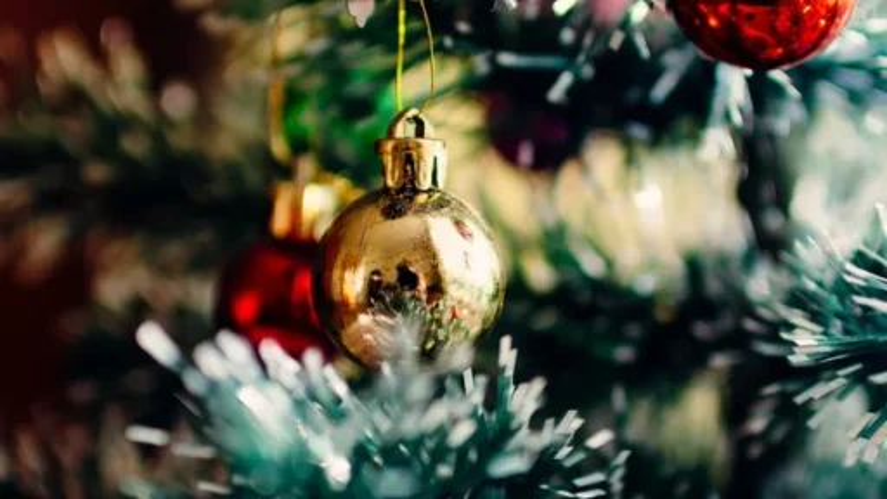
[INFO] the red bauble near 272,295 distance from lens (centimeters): 35.4
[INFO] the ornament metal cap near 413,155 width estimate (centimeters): 1.3
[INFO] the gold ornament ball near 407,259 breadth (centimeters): 3.6
